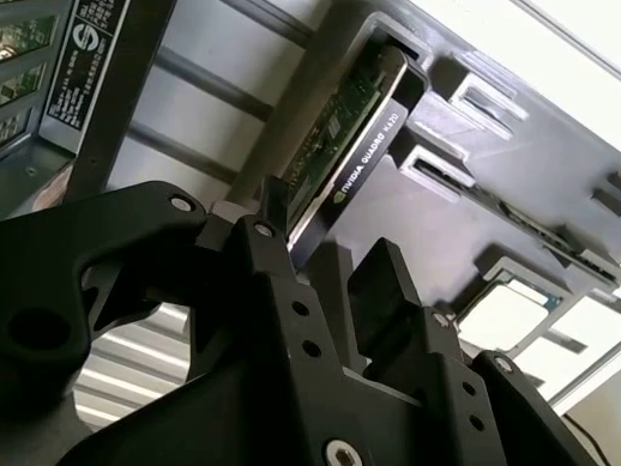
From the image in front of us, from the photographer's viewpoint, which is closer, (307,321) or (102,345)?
(307,321)

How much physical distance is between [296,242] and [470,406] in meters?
0.101

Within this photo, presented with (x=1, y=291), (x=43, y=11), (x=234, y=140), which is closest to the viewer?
(x=1, y=291)

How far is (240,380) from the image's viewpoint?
0.076 metres

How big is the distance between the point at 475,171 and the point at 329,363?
19.2 centimetres

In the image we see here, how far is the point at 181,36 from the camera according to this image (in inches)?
8.46

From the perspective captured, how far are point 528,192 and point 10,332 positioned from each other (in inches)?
9.72

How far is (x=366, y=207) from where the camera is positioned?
0.253m

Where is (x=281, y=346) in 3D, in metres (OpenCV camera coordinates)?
(-0.005, 0.018, 0.075)

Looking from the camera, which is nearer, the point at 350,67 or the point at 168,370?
the point at 350,67

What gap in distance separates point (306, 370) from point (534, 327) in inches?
9.82

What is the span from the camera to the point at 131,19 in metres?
0.194

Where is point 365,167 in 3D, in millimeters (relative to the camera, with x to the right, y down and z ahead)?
(19, -23, 165)

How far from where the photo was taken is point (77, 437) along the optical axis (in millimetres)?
63

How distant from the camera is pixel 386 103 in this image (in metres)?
0.155

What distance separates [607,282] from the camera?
25.2 centimetres

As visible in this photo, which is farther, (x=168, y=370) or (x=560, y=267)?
(x=168, y=370)

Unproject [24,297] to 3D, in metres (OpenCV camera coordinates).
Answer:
(-0.041, 0.009, 0.066)

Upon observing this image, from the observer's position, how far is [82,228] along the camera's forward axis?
85 mm

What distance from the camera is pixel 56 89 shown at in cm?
20.6

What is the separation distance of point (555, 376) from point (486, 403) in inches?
11.32

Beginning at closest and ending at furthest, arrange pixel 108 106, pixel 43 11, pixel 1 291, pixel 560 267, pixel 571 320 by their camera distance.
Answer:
pixel 1 291 < pixel 43 11 < pixel 108 106 < pixel 560 267 < pixel 571 320

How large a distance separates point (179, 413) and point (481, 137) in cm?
21.1
